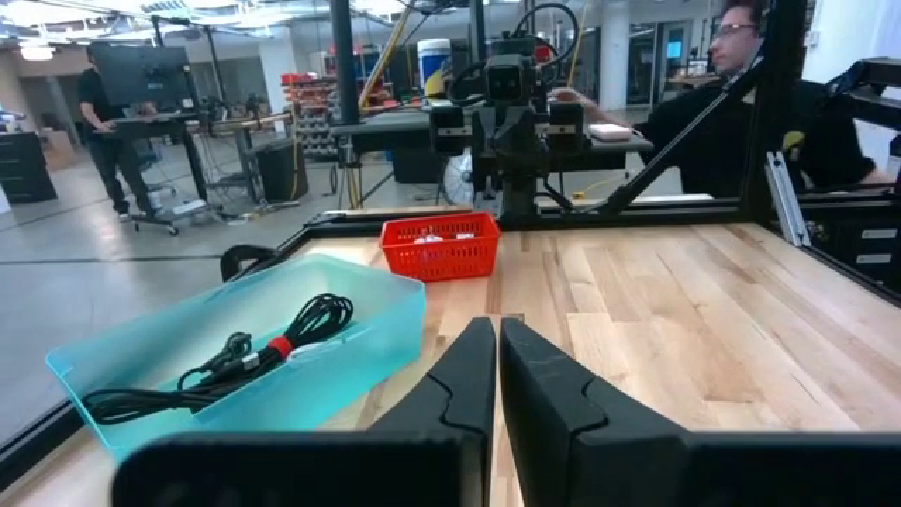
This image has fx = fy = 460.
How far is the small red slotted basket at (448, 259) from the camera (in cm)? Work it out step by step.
True size ≈ 14.0 cm
Edge pixels: (385, 253), (497, 242)
Size in pixels = √((497 − 385)² + (253 − 242)²) = 113 px
Distance = focal length × true size / size in pixels = 460 × 14.0 / 113 = 57.0 cm
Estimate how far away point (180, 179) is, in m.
3.63
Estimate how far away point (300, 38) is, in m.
4.07
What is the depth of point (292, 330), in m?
0.45
